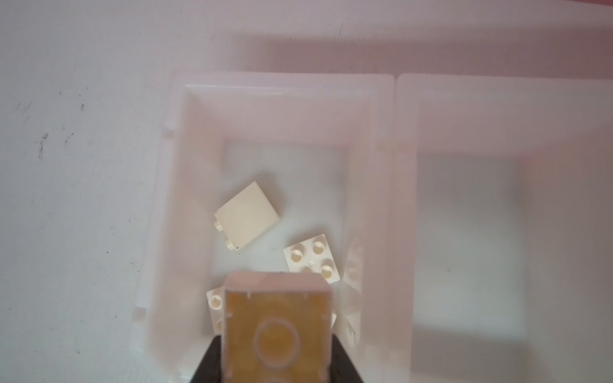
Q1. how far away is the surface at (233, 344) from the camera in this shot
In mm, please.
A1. 73 mm

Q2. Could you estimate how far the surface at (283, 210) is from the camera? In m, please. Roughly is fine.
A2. 0.21 m

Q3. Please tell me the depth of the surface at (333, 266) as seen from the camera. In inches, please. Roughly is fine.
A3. 8 in

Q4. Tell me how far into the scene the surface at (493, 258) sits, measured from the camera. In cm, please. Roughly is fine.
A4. 21 cm

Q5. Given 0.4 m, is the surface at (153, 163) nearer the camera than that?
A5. yes

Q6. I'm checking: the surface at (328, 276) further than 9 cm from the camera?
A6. yes

